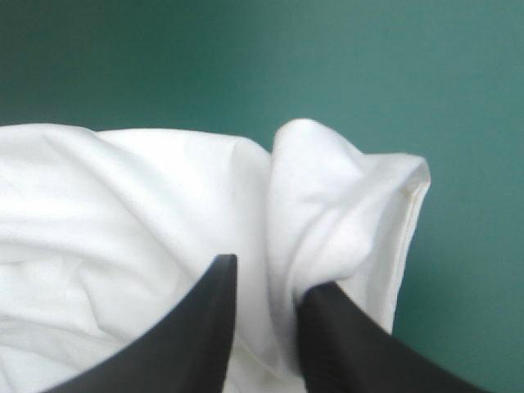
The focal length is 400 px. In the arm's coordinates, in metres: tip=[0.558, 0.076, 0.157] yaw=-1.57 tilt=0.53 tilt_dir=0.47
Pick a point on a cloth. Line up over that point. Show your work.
Cloth: pixel (117, 217)
Where the gripper would land: (302, 262)
Error right in the image ≈ -0.086 m
Error up in the image ≈ 0.019 m
Image right, in the arm's axes = (cos(yaw), sin(yaw)) = (cos(-1.57), sin(-1.57)) = (0.001, -1.000)
Image up, in the arm's axes = (-sin(yaw), cos(yaw)) = (1.000, 0.001)
Move = error right · image right + error up · image up = -0.086 · (0.001, -1.000) + 0.019 · (1.000, 0.001) = (0.019, 0.086) m
Target = tip + move = (0.558, 0.076) + (0.019, 0.086) = (0.577, 0.162) m
Length of the move = √(0.019² + 0.086²) = 0.088 m
Lined up before the move (within 0.02 m)? 0.088 ≥ 0.02, so no
